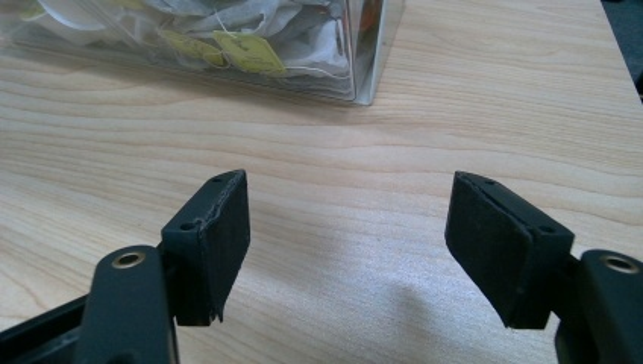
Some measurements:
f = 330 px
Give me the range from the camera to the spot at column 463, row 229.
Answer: 0.092 metres
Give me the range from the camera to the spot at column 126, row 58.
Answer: 0.209 metres
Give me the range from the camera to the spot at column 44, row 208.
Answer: 0.150 metres
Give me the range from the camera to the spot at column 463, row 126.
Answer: 0.174 metres
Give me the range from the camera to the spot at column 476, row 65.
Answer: 0.205 metres
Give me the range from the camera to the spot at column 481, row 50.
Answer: 0.215 metres
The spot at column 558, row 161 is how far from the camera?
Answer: 0.160 metres
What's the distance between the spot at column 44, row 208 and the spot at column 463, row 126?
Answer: 0.208 metres
